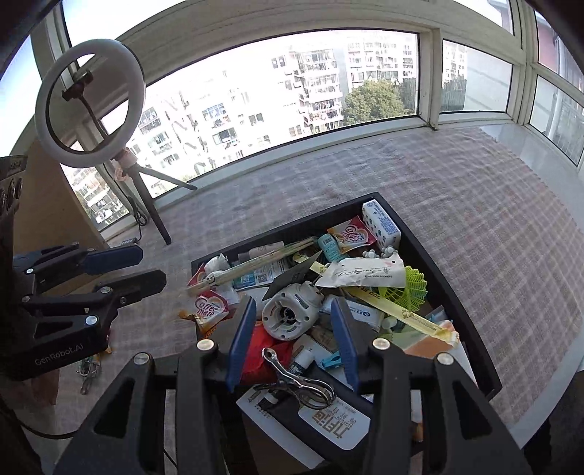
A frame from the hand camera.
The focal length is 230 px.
In terms of distance to the camera, which is greater: the metal clip @ 299,384 or the white round gadget @ 288,314? Return JSON.
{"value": "white round gadget"}
Give the depth of pixel 200,249 relative to the camera. Give it in inches. Return JSON.
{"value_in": 16.0}
the checked cloth @ 475,205 further than 7 inches from cam
Return JSON.
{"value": true}
Does the black tray @ 435,273 lie beyond 20 inches of the camera? Return JSON.
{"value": false}
Tell me how far into the scene pixel 220,161 sits, measured from the camera. Give it in inches. Return JSON.
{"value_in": 20.7}
